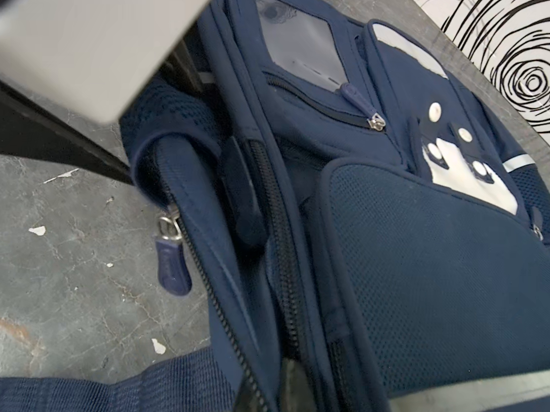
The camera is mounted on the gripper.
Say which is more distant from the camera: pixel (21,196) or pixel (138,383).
Pixel (21,196).
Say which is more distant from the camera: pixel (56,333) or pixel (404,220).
Pixel (56,333).
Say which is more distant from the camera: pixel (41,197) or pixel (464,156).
Pixel (464,156).
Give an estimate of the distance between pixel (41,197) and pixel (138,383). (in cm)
14.8cm.
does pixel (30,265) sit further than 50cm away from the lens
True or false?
False.
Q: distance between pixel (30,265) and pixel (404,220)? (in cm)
24.1cm.
